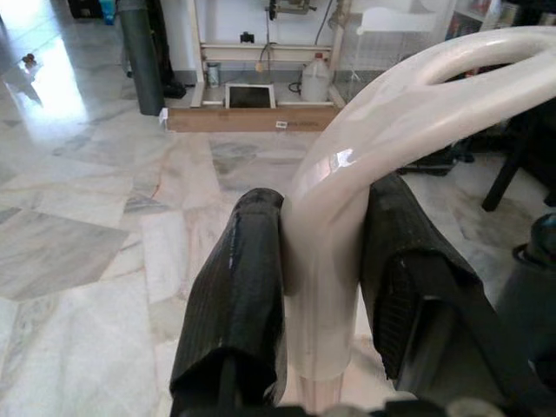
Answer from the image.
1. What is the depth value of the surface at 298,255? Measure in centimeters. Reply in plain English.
The surface at 298,255 is at a depth of 7.7 centimeters.
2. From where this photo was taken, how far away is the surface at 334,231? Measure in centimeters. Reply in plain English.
Relative to the camera, the surface at 334,231 sits at a depth of 7.1 centimeters.
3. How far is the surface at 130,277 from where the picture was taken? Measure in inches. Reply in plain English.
The depth of the surface at 130,277 is 37.6 inches.
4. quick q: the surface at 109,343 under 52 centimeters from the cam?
No
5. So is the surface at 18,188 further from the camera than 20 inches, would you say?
Yes
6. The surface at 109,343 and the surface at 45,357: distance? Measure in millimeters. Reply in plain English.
From the surface at 109,343 to the surface at 45,357 it is 130 millimeters.
